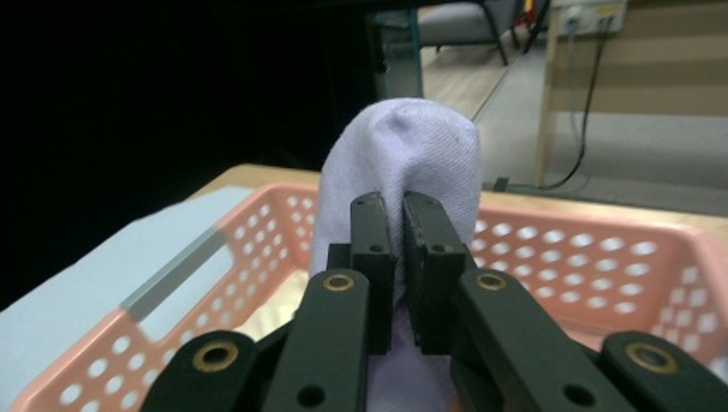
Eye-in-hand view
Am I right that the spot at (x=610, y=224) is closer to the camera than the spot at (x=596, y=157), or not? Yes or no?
Yes
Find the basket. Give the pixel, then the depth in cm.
(x=601, y=249), 21.4 centimeters
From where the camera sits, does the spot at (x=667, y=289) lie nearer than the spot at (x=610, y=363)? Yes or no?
No
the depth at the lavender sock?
Estimated at 11.1 centimeters.
